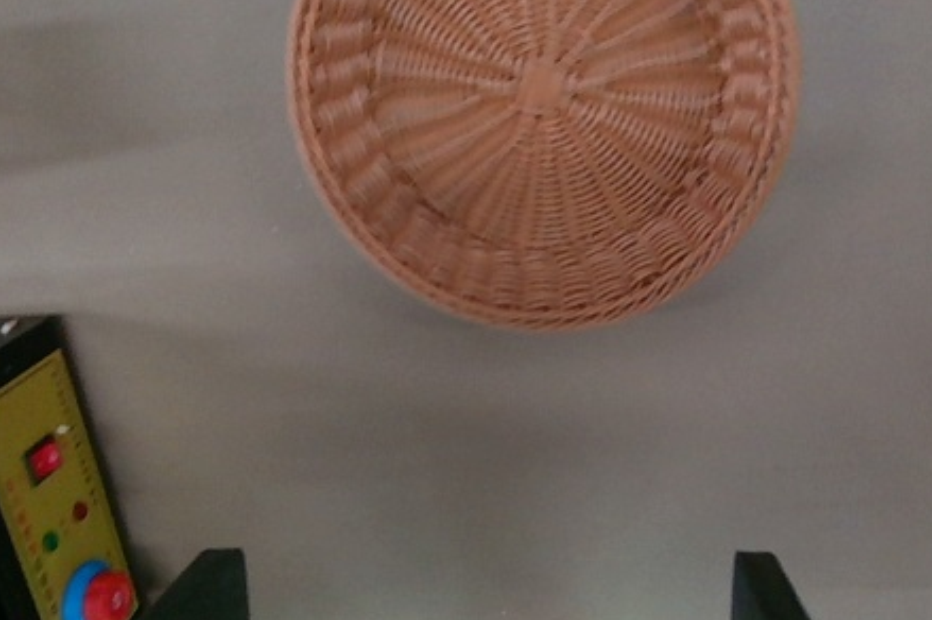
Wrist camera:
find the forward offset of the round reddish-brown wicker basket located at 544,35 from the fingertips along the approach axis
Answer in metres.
0.364 metres more.
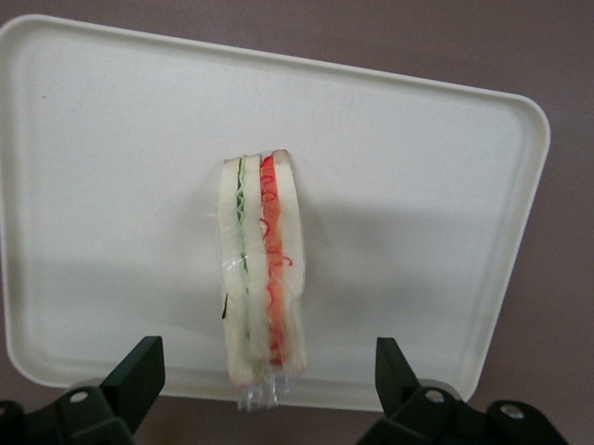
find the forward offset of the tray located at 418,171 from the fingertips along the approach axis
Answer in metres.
0.117 metres more.
